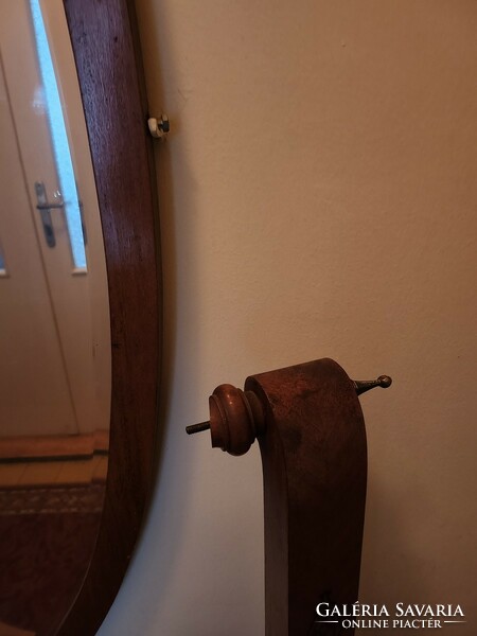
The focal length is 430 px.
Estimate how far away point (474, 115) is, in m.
0.301
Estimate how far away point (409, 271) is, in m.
0.332
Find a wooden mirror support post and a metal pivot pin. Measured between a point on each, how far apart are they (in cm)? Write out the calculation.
Wooden mirror support post: pixel (303, 486), depth ≈ 22.1 cm
Metal pivot pin: pixel (241, 396), depth ≈ 22.7 cm
Gap across the image ≈ 5.5 cm
Depth gap = 22.7 − 22.1 = 0.6 cm
Total distance = √(gap across the image² + depth gap²) = √(5.5² + 0.6²) = 5.5 cm
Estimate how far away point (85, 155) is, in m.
0.274
